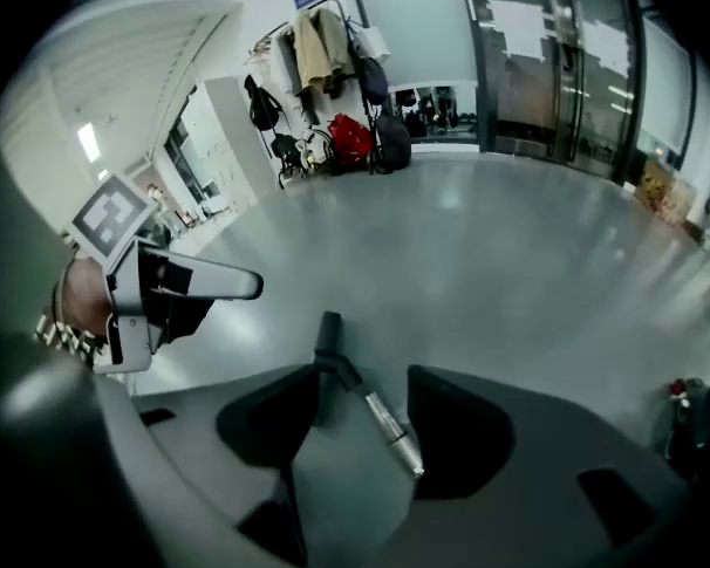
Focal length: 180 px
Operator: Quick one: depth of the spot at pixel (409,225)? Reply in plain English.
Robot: The distance from the camera to the spot at pixel (409,225) comes out to 69 centimetres.
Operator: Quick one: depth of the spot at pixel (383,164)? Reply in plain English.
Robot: The distance from the camera to the spot at pixel (383,164) comes out to 120 centimetres.
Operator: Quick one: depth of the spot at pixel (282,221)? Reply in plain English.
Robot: The distance from the camera to the spot at pixel (282,221) comes out to 105 centimetres.
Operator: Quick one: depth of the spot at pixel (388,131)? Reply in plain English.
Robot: The distance from the camera to the spot at pixel (388,131) comes out to 100 centimetres.
